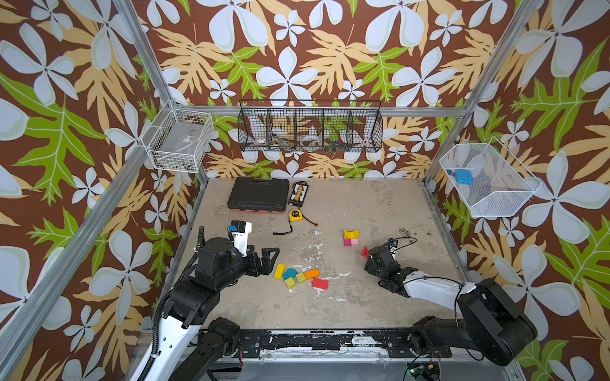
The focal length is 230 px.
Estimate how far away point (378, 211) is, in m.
1.109
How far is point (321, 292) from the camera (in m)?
0.865
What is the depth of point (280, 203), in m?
1.059
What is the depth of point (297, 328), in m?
0.800
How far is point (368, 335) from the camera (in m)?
0.781
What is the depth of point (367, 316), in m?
0.816
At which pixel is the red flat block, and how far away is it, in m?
(316, 283), 0.888 m
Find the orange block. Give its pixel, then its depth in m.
(315, 273), 0.906 m
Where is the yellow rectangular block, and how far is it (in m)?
(280, 270), 0.906 m
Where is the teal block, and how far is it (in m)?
(289, 272), 0.882 m
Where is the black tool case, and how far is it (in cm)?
(256, 197), 110.1 cm
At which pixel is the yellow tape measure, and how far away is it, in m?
(296, 215), 1.055 m
